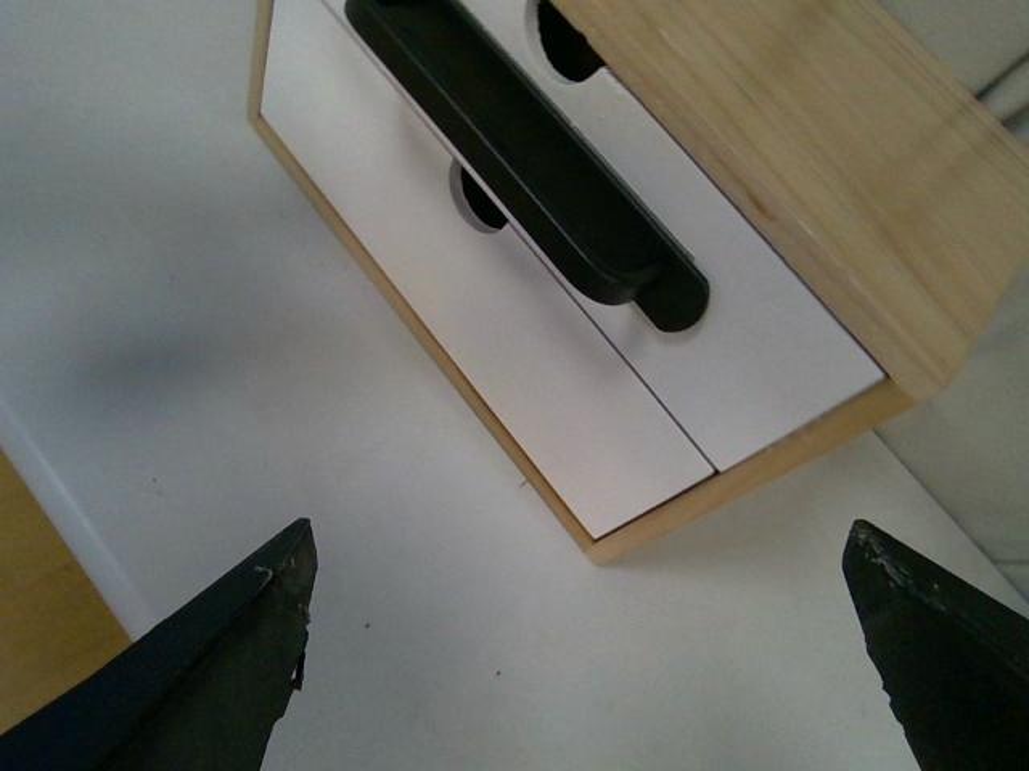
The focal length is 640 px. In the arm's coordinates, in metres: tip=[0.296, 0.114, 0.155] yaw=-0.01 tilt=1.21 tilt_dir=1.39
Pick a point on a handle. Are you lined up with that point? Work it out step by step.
Handle: at (613, 249)
Going straight down, the gripper lands at: (310, 740)
Offset right in the picture ~ 0.044 m
Offset up in the picture ~ 0.128 m
Picture right, in the arm's axes = (cos(yaw), sin(yaw)) = (cos(-0.01), sin(-0.01)) = (1.000, -0.010)
Picture up, in the arm's axes = (-sin(yaw), cos(yaw)) = (0.010, 1.000)
Move = offset right * picture right + offset up * picture up = 0.044 * (1.000, -0.010) + 0.128 * (0.010, 1.000) = (0.045, 0.128) m
Target = tip + move = (0.296, 0.114) + (0.045, 0.128) = (0.341, 0.242) m
Distance to move = sqrt(0.045**2 + 0.128**2) = 0.136 m
Lined up (within 0.02 m)? 0.136 >= 0.02, so no
